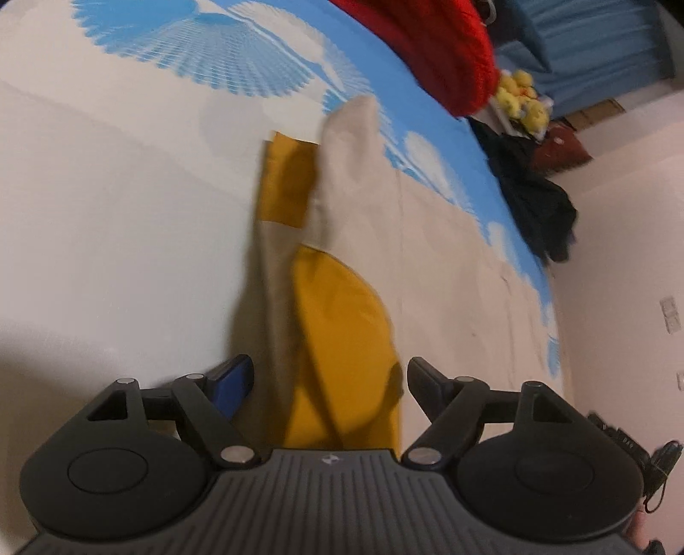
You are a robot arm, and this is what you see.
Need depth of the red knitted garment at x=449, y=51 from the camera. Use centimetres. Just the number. 54.6
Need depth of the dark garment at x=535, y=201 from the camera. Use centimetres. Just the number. 100.6
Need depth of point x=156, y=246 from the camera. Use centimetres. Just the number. 13.2
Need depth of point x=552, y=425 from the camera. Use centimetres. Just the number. 6.1
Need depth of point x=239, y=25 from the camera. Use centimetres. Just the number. 23.3
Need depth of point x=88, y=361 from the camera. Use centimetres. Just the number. 9.5
